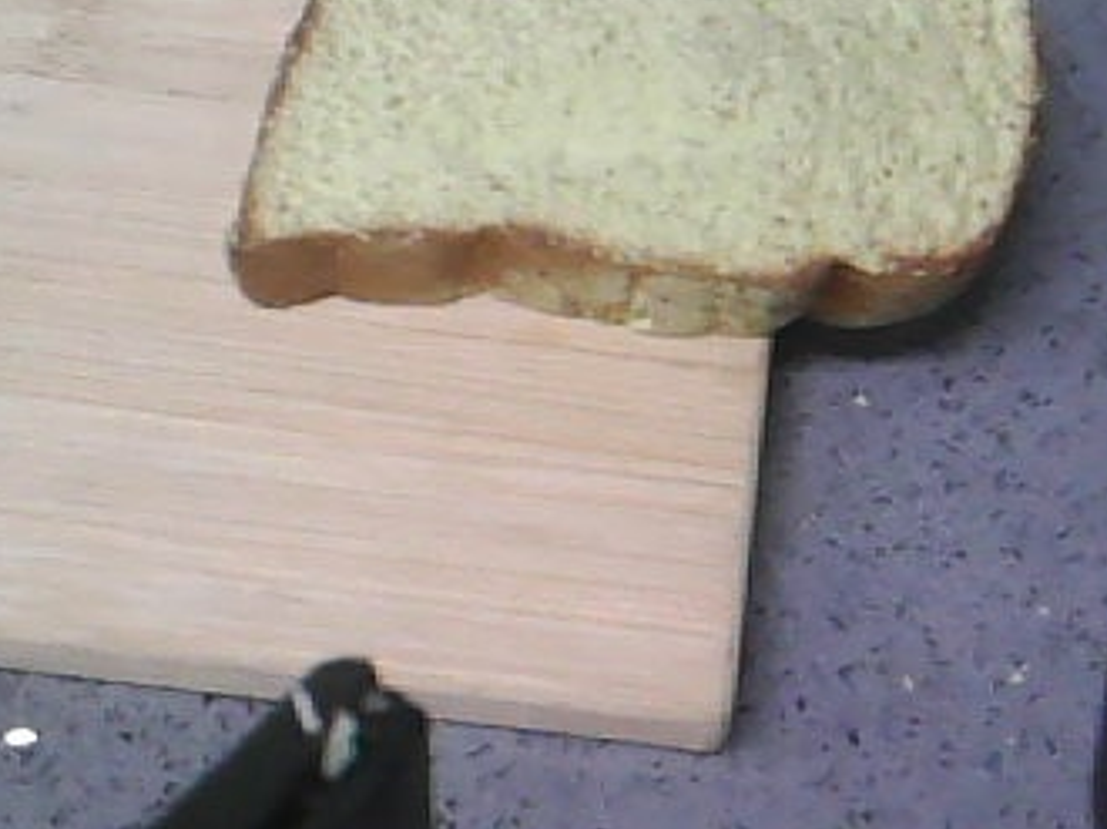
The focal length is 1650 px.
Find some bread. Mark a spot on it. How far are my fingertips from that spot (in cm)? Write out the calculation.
Where the fingertips would meet: pixel (763, 767), depth ~ 11.7 cm
Bread: pixel (632, 75), depth ~ 30.7 cm
Ahead = object depth - fingertip depth = 30.7 - 11.7 = 19.0 cm
Right of the fingertips ~ -1.9 cm
Down from the fingertips ~ -7.6 cm
Straight-line distance = sqrt(ahead**2 + right**2 + down**2) = sqrt(19.0**2 + (-1.9)**2 + (-7.6)**2) = 20.6 cm
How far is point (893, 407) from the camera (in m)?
0.310
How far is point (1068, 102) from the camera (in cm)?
35.3
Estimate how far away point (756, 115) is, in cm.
30.3
